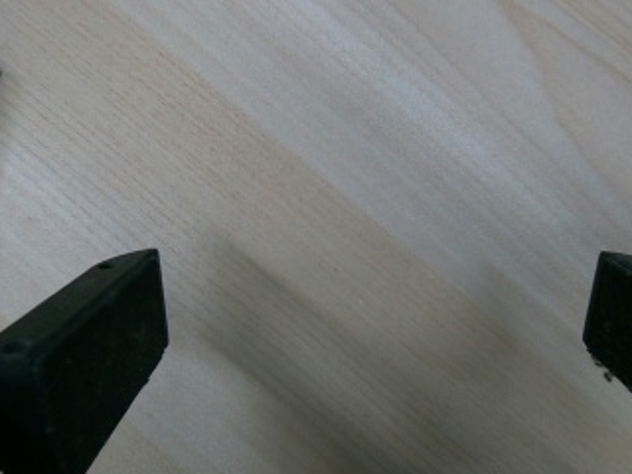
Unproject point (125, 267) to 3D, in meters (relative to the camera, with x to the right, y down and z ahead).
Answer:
(-0.034, 0.006, 0.078)

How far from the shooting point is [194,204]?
0.377 feet

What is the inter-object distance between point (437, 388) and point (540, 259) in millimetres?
43

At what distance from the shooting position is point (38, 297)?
115 millimetres

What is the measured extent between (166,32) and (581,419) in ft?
0.49

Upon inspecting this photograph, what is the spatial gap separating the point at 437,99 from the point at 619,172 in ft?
0.17

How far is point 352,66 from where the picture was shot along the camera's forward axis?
115mm

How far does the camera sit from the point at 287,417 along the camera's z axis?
0.367 feet

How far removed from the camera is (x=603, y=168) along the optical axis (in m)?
0.11

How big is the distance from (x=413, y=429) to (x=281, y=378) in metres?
0.04

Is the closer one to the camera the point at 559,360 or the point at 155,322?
the point at 155,322

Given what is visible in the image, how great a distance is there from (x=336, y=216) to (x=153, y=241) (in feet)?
0.16

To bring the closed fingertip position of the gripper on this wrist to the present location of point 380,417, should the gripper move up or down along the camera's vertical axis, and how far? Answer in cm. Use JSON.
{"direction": "down", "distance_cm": 4.1}

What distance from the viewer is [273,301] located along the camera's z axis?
0.371 ft

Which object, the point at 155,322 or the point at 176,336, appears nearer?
the point at 155,322

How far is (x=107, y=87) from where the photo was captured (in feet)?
0.38

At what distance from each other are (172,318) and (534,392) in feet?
0.32

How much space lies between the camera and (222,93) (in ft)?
0.38

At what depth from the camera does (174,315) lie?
0.11 meters

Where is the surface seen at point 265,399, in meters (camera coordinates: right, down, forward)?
(-0.013, 0.042, 0.112)

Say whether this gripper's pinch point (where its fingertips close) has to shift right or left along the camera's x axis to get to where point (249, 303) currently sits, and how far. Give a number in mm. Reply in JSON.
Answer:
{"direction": "left", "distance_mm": 31}

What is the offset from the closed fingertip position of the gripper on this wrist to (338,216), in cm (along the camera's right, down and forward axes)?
(-0.8, -1.2, 0.1)

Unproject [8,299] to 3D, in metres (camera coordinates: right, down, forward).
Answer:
(-0.080, 0.016, 0.115)

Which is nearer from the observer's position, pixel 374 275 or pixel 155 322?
pixel 155 322

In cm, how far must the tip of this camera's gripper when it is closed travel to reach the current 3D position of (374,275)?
0.4
